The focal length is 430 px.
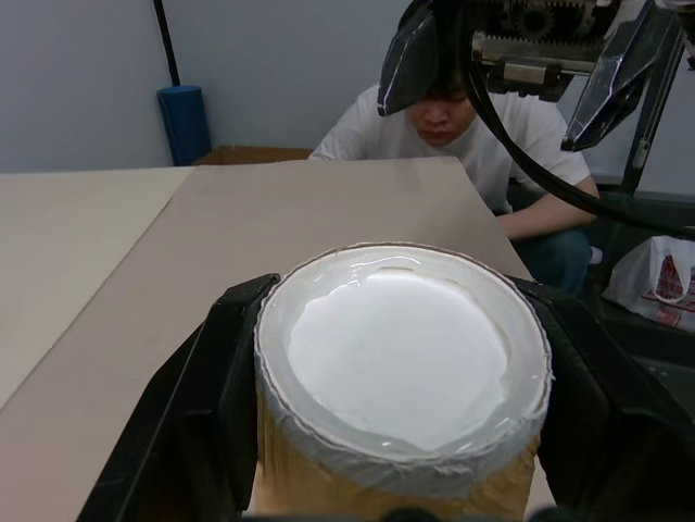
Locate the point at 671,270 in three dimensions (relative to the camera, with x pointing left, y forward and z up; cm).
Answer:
(-78.3, 101.7, -2.4)

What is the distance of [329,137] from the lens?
1.033 metres

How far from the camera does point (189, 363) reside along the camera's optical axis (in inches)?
2.52

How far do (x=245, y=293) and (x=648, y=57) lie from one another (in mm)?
130

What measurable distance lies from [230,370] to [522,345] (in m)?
0.046

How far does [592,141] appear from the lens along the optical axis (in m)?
0.122

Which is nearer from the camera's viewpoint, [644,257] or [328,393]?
[328,393]

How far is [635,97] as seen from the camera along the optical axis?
124 mm

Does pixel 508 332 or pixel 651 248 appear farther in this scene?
pixel 651 248

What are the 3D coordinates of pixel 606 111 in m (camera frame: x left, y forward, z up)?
(-0.072, 0.118, 0.042)

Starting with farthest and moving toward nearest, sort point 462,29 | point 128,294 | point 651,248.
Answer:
point 651,248 → point 128,294 → point 462,29

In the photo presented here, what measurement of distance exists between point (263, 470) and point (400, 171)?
57.3 cm

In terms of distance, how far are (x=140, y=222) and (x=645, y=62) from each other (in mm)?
501

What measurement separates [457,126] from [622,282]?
67.4 centimetres

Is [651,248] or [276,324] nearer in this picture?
[276,324]

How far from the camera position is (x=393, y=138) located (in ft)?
3.063

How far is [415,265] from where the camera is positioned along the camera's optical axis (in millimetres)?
84

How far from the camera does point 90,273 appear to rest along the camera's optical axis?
40.8cm

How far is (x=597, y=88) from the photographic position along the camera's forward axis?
117mm

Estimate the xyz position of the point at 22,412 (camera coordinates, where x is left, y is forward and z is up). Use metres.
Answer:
(0.208, 0.270, -0.098)

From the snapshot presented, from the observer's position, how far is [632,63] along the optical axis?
11.9cm

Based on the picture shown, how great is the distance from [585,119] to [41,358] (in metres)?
0.367

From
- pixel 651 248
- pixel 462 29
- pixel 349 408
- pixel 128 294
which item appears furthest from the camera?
pixel 651 248
